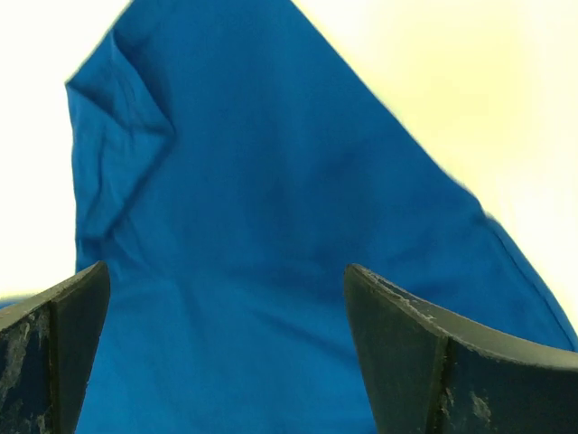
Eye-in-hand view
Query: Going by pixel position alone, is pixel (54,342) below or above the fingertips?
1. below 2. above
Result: 1
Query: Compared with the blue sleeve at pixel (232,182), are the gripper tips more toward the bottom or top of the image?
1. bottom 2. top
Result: 1
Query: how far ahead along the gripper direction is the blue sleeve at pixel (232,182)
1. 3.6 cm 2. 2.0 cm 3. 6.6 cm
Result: 3
